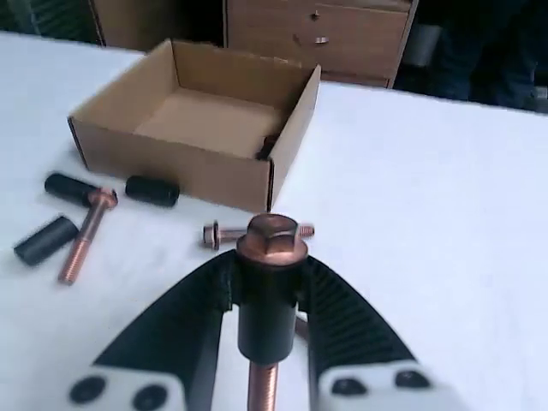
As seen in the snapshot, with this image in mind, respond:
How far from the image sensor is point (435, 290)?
24.6cm

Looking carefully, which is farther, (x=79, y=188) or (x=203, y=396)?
(x=79, y=188)

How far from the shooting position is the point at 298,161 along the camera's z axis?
331mm

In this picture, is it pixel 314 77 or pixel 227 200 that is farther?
pixel 314 77

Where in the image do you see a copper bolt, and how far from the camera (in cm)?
(271, 238), 11.6 cm

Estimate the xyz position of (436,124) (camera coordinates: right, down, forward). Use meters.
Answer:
(0.155, -0.081, 0.388)

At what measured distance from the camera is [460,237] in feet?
0.921

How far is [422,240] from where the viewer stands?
10.89 inches

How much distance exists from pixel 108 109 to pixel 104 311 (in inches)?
6.92

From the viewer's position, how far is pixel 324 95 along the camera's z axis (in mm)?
414

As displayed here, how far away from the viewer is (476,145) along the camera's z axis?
1.200ft

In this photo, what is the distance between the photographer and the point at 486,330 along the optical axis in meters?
0.228

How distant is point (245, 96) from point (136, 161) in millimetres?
160

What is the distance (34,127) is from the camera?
0.330 meters

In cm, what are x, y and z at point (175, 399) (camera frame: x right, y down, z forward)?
(-2.0, 3.6, 7.3)

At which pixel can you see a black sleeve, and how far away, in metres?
(267, 322), 0.128 metres

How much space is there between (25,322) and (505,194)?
1.138ft

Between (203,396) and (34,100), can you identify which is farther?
(34,100)

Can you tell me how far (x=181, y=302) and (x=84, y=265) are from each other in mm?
162
